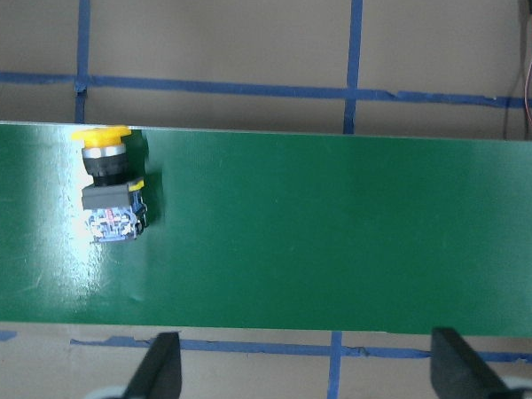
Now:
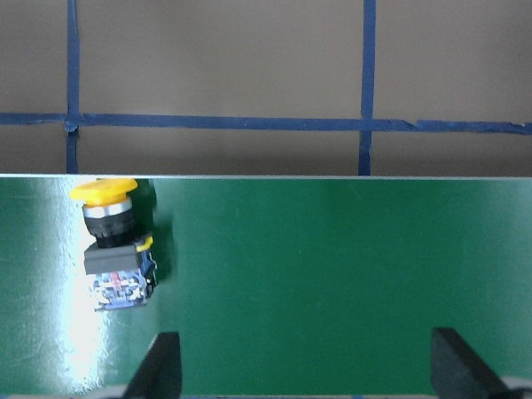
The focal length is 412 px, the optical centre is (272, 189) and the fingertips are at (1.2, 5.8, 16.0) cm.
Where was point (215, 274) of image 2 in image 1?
[199, 218]
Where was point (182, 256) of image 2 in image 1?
[170, 201]
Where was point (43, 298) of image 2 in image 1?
[44, 236]
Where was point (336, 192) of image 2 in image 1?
[310, 147]
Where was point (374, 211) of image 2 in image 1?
[350, 165]
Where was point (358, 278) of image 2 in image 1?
[330, 226]
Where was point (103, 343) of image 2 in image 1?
[96, 277]
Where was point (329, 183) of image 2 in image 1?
[304, 138]
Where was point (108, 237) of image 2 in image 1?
[104, 176]
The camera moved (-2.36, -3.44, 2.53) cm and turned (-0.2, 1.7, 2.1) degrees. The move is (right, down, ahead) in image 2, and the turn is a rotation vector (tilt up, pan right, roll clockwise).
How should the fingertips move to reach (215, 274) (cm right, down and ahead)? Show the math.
Match in image 1: (199, 218)
Lens distortion: small
Without the rotation = (199, 218) rotated by (0.2, -1.7, -2.1) degrees = (187, 220)
Shift in y = 220 - 274 = -54 px
Pixels from centre = 220 - 189 = 31 px
Depth = (focal length × move down - pixels from centre × move ahead) / shift = (412 × (-3.44) - 31 × 2.53) / (-54) = (-1417.28 - 78.43) / (-54) = -1495.71 / (-54) = 27.7 cm
Right of the camera = (x - centre x) × depth / focal length = (215 - 272) × 27.7 / 412 = -3.8 cm
Down from the camera = (y - centre y) × depth / focal length = (274 - 189) × 27.7 / 412 = 5.7 cm
From the fingertips = (right, down, depth) - fingertips = (-3.8, 5.7, 27.7) - (1.2, 5.8, 16.0) = (-5.0, -0.1, 11.7) cm
Would the fingertips close on that exact spot? no
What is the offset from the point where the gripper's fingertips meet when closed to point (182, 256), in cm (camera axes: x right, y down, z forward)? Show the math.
Match in image 1: (170, 201)
Lens distortion: small
Without the rotation = (170, 201) rotated by (0.2, -1.7, -2.1) degrees = (157, 204)
Shift in y = 204 - 256 = -52 px
Pixels from centre = 204 - 189 = 15 px
Depth = (focal length × move down - pixels from centre × move ahead) / shift = (412 × (-3.44) - 15 × 2.53) / (-52) = (-1417.28 - 37.95) / (-52) = -1455.23 / (-52) = 28.0 cm
Right of the camera = (x - centre x) × depth / focal length = (182 - 272) × 28.0 / 412 = -6.1 cm
Down from the camera = (y - centre y) × depth / focal length = (256 - 189) × 28.0 / 412 = 4.6 cm
From the fingertips = (right, down, depth) - fingertips = (-6.1, 4.6, 28.0) - (1.2, 5.8, 16.0) = (-7.3, -1.2, 12.0) cm
Would the fingertips close on that exact spot? no
